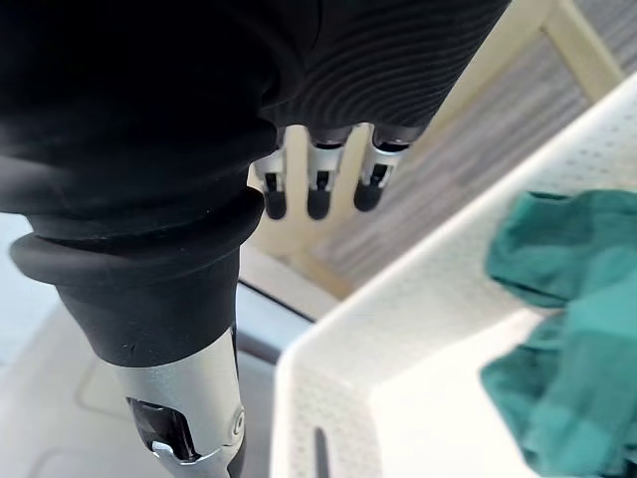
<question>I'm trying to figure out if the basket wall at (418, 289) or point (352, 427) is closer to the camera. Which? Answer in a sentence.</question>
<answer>The basket wall at (418, 289) is nearer the lens.</answer>
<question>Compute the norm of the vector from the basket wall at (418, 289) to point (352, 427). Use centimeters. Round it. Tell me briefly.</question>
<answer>18cm or so.</answer>
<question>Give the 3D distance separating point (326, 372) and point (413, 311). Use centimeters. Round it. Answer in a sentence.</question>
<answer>That's roughly 13cm.</answer>
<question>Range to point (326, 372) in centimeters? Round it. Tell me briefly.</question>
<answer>Close to 35cm.</answer>
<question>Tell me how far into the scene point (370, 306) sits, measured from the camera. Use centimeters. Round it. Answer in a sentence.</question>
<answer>It's about 30cm away.</answer>
